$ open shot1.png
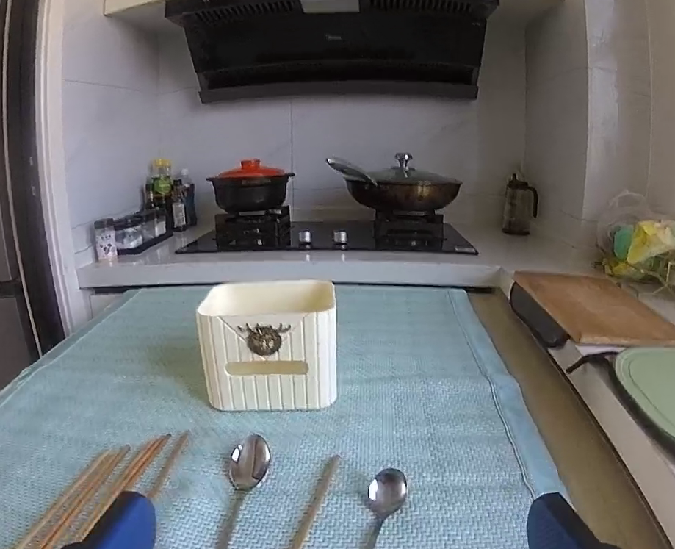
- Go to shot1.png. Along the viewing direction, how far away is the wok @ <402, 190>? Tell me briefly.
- That's 43.6 inches.
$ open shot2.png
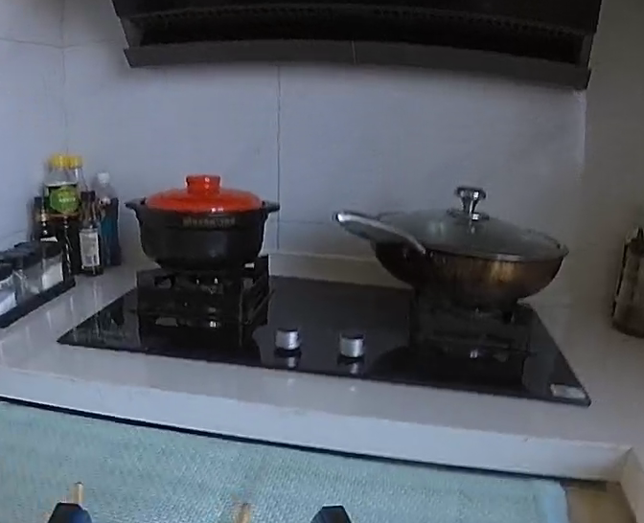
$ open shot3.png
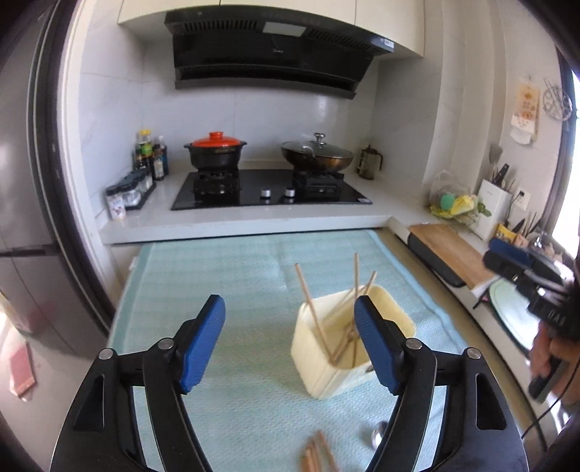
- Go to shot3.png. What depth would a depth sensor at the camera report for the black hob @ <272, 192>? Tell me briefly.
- Close to 32.8 inches.
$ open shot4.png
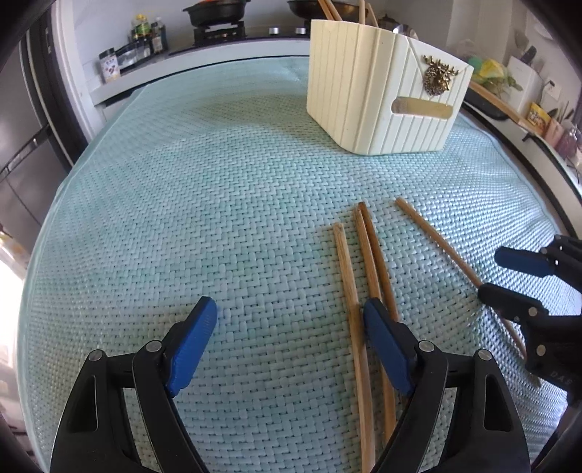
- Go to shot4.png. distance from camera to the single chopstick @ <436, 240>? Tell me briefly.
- About 5.6 inches.
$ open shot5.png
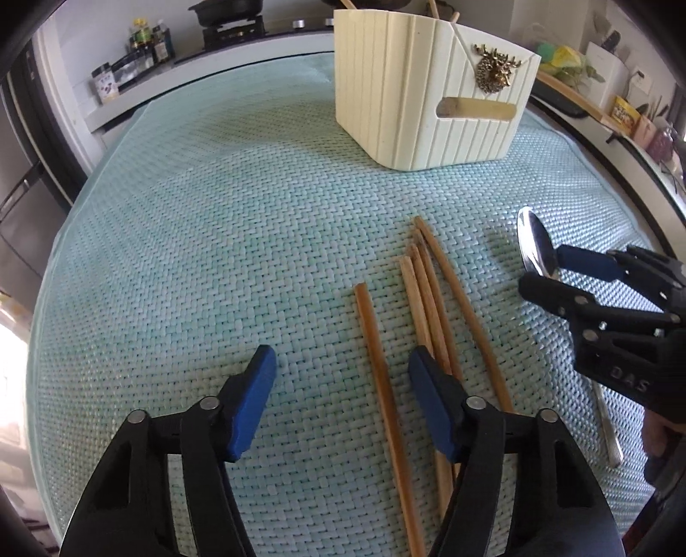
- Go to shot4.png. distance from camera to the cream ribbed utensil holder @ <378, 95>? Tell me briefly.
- About 5.6 inches.
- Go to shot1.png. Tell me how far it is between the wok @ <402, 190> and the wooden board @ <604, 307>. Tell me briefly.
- About 23.4 inches apart.
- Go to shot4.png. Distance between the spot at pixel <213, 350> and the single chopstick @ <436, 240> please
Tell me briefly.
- I get 6.6 inches.
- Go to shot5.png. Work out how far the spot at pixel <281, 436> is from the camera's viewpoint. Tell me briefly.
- Roughly 4.1 inches from the viewpoint.
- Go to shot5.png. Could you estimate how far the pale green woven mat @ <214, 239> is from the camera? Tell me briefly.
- Looks like 6.3 inches.
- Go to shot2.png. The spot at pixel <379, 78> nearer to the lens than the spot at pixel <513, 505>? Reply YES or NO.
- NO
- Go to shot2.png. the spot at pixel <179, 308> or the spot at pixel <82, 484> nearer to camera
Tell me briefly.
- The spot at pixel <82, 484>, by the look of it.
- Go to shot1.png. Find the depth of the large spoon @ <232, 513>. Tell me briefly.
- 13.9 inches.
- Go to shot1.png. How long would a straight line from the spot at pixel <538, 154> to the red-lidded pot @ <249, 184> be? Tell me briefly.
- Best guess: 34.2 inches.
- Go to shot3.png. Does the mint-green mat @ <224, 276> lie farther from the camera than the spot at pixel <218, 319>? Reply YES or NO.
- YES
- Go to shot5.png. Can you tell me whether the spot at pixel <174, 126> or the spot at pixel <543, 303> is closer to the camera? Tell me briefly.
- The spot at pixel <543, 303>.
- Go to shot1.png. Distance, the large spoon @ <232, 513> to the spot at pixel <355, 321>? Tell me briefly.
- Around 19.0 inches.
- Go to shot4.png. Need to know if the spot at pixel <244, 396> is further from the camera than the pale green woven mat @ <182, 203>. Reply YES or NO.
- NO
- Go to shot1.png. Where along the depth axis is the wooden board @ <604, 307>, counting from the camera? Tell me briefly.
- The wooden board @ <604, 307> sits about 25.5 inches away.
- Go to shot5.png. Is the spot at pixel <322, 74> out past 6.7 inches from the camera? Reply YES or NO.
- YES
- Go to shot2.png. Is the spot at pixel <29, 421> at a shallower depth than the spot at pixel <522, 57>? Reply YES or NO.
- YES
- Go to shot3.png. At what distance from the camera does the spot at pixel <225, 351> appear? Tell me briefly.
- Maybe 14.3 inches.
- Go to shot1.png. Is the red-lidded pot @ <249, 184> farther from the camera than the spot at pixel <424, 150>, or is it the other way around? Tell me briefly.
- That's the spot at pixel <424, 150>.
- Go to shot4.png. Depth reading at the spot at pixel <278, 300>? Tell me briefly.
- Around 4.8 inches.
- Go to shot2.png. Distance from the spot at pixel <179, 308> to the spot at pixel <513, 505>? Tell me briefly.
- 22.6 inches
